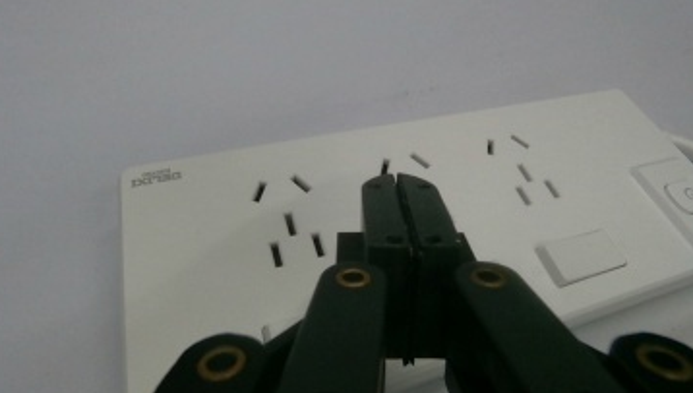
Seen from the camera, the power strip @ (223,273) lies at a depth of 12 cm.
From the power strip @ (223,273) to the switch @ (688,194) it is 17 cm.
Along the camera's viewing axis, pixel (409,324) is 8 cm out.
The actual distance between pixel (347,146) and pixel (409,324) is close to 8 cm.
